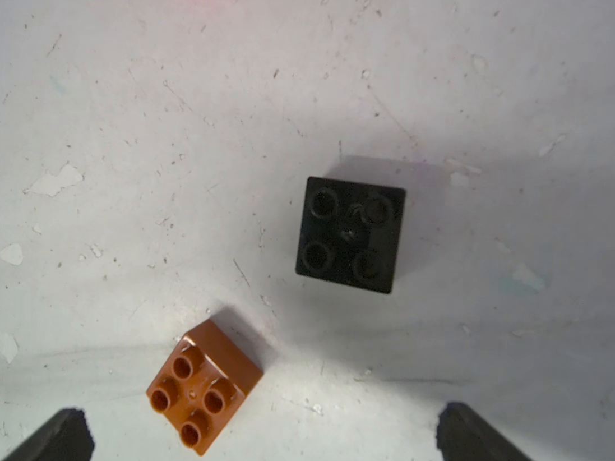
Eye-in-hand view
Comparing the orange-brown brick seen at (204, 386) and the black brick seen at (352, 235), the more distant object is the orange-brown brick.
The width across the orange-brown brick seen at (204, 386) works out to 3.1 centimeters.
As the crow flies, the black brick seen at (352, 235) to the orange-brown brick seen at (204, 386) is 7.7 centimeters.
